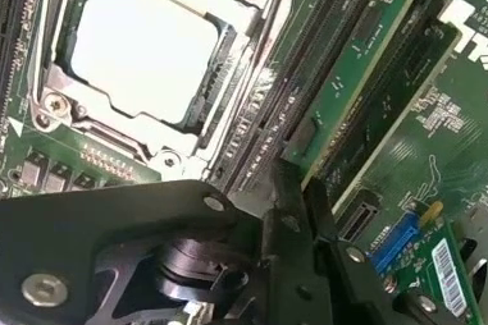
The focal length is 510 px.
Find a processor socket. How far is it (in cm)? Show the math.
Location: (160, 28)
Edges: (40, 26), (265, 62)
Size in pixels = sqrt((265 - 40)^2 + (62 - 26)^2) = 228 px
Physical size ≈ 7.8 cm
Depth = focal length * physical size / size in pixels = 510 * 7.8 / 228 = 17.4 cm
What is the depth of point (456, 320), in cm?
12.1
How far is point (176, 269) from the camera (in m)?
0.114
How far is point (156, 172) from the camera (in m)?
0.200
